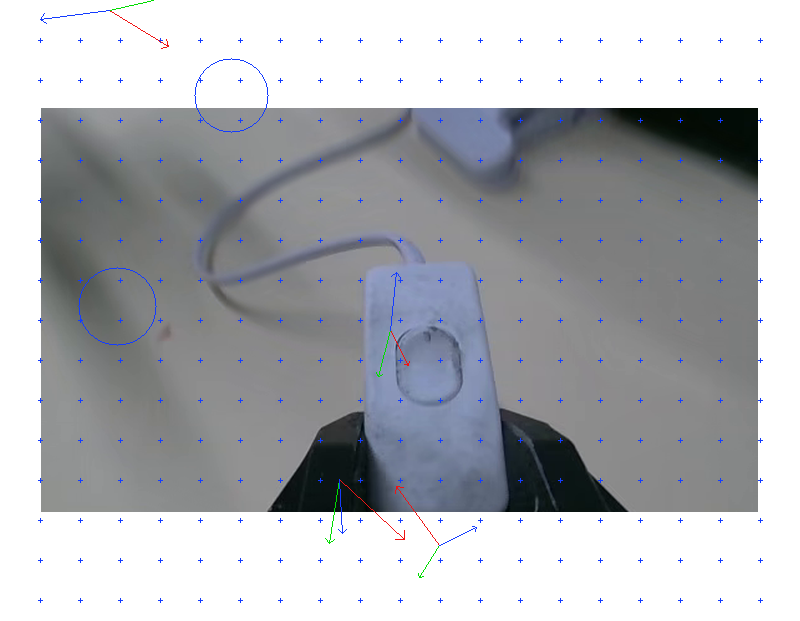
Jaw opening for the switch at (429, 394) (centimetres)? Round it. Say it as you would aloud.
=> One centimetre
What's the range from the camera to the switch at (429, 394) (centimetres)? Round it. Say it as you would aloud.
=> Nine centimetres
